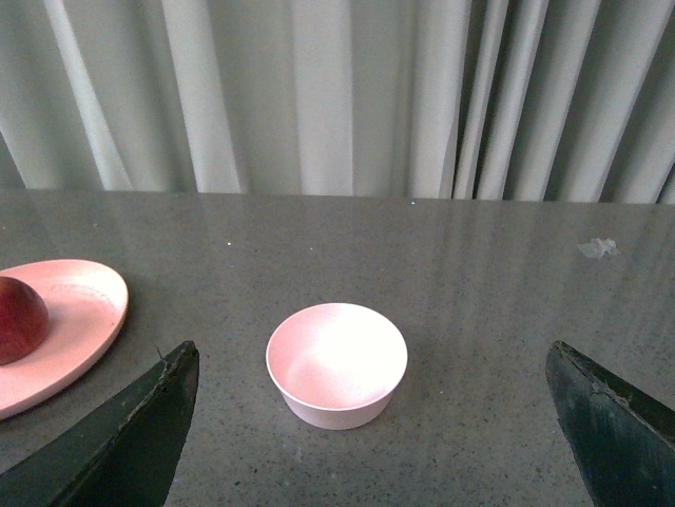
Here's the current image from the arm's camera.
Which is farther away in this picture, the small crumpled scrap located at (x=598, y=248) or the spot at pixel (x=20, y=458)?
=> The small crumpled scrap located at (x=598, y=248)
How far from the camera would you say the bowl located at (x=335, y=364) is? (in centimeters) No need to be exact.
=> About 40 centimeters
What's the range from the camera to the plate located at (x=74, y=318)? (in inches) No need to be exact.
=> About 18 inches
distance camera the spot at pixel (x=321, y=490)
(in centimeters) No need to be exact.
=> About 30 centimeters
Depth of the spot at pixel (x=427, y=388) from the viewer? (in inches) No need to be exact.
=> About 15 inches
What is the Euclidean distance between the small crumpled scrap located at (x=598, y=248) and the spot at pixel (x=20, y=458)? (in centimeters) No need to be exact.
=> About 69 centimeters
